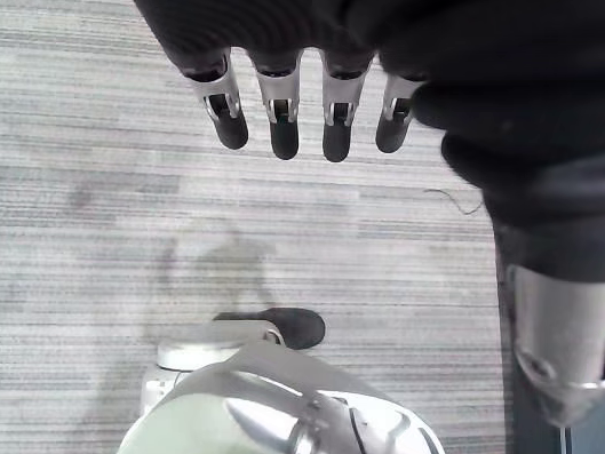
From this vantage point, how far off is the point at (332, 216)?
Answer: 59.4 centimeters
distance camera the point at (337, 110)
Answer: 15.5 centimeters
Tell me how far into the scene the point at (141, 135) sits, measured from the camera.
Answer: 58.9 centimeters
